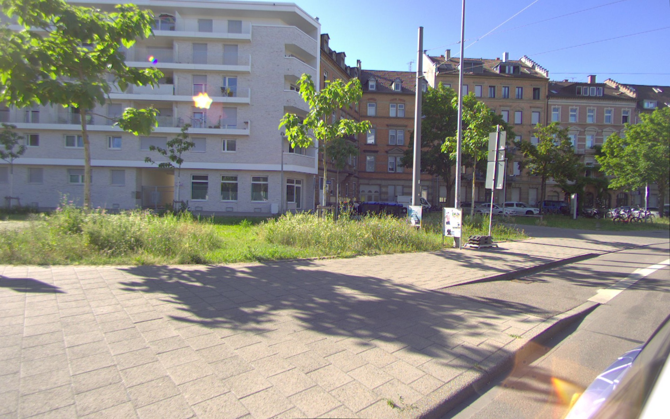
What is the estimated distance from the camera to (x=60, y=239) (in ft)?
23.2

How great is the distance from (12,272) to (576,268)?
1168 centimetres

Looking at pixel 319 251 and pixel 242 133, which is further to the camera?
pixel 242 133

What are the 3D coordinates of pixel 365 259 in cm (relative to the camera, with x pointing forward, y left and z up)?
(792, -81, -119)

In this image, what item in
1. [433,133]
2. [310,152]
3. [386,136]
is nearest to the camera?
[433,133]

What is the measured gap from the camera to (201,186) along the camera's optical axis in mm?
32198

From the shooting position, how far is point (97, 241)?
744cm

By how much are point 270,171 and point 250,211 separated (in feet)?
13.1

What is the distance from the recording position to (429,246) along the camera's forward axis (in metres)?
10.3

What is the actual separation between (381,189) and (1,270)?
4361 centimetres

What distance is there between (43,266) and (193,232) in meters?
3.45

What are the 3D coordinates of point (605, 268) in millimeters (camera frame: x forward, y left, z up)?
(8731, -6945, -1520)

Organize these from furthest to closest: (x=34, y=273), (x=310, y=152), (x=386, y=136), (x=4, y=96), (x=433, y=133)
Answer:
1. (x=386, y=136)
2. (x=310, y=152)
3. (x=433, y=133)
4. (x=4, y=96)
5. (x=34, y=273)

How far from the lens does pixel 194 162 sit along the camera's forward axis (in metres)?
31.4

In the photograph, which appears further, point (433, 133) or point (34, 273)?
point (433, 133)

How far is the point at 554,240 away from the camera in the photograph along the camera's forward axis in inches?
565

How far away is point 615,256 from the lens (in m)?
10.9

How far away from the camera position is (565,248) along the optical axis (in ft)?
39.0

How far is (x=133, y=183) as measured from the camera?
31816mm

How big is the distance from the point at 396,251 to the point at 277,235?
3.47 metres

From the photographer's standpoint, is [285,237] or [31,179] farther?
[31,179]

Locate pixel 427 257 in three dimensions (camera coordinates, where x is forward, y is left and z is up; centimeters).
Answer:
(874, -245, -125)

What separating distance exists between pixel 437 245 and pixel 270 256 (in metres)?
5.47
